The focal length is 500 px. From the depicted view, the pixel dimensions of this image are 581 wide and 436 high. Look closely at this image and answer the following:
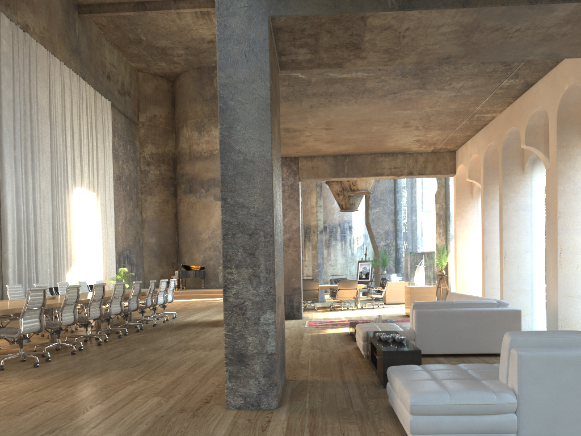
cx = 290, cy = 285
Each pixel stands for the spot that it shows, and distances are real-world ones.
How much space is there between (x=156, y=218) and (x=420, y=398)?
24718 millimetres

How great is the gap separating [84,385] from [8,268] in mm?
10875

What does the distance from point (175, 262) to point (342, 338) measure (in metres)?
20.2

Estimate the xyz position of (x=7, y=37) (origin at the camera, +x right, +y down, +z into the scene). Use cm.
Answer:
(-818, -717, 1442)

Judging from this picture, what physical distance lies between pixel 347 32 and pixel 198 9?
17.3 metres

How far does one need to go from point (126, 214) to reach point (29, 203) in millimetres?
8514

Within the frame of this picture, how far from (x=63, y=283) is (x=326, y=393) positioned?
27.3 ft

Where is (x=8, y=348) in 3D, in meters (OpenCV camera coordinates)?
(-4.58, 1.03, 8.08)

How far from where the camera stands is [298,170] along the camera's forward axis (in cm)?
1179

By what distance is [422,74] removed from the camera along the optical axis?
6.92 meters

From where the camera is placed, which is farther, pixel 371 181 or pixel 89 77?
pixel 89 77

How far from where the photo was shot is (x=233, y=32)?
4137 mm

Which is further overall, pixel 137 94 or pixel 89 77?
pixel 137 94

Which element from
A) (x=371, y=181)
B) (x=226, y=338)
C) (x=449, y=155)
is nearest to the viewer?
(x=226, y=338)

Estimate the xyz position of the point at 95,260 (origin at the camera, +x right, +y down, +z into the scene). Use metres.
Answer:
(-7.77, -0.98, 19.82)

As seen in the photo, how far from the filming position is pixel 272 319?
13.7ft

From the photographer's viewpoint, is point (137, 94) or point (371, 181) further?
point (137, 94)

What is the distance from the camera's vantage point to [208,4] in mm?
18918

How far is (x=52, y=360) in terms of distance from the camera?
6846 millimetres

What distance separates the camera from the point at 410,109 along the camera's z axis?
844cm

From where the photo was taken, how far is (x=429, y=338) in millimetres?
6438

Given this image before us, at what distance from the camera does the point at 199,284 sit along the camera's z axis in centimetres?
2576

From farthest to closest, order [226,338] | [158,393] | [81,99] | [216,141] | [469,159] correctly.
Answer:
[216,141], [81,99], [469,159], [158,393], [226,338]
